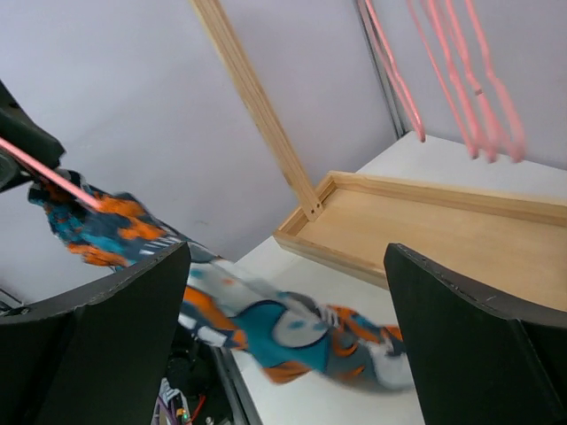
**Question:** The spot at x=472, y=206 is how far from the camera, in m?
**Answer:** Roughly 0.651 m from the viewpoint.

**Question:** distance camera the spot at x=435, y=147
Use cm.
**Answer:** Estimated at 89.2 cm.

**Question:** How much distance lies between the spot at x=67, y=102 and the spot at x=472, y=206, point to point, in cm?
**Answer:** Just about 79.4 cm.

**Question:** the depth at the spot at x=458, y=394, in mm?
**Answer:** Looks like 87 mm.

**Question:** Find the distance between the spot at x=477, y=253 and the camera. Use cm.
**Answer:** Close to 59.0 cm.

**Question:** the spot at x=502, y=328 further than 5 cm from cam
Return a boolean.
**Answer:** true

